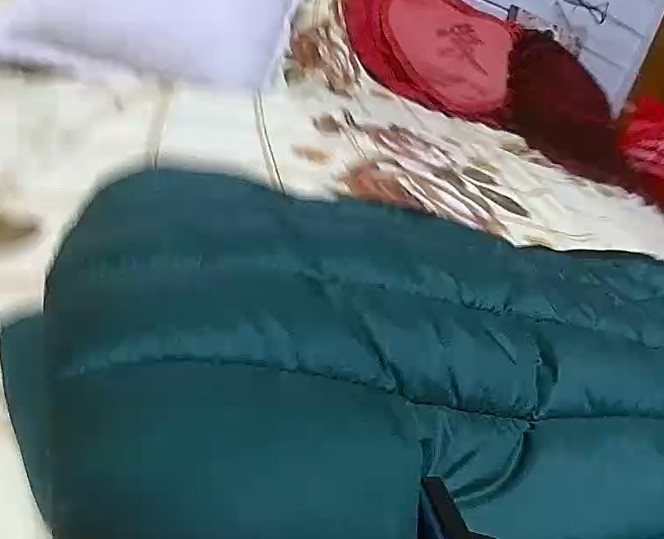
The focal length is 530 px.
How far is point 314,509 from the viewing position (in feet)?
0.325

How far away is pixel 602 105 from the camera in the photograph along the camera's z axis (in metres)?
1.283

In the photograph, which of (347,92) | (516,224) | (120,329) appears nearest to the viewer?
(120,329)

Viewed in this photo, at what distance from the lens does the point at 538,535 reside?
144mm

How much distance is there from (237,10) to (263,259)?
24.21 inches

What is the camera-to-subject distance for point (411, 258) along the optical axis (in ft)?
0.700

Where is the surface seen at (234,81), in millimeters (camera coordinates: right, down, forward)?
(-125, -256, 680)

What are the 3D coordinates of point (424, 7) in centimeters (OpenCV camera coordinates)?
(19.9, -56.7, 104.0)

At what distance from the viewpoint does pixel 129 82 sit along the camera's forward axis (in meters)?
0.577

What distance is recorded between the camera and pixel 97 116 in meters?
0.472

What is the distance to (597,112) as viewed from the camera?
1265mm

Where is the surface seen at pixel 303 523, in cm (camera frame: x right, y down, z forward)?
(-0.5, 4.9, 9.6)

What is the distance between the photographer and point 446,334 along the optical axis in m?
0.183

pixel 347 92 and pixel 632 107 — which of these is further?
pixel 632 107

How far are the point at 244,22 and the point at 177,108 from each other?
0.715 ft

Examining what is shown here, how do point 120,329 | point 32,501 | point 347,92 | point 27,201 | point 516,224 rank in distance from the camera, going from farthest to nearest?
1. point 347,92
2. point 516,224
3. point 27,201
4. point 32,501
5. point 120,329

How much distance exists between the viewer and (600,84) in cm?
131.6

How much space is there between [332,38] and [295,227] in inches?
35.07

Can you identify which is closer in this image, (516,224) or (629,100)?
(516,224)

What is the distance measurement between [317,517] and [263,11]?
748 millimetres

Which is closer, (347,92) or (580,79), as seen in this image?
(347,92)

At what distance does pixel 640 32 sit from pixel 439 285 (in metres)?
1.493
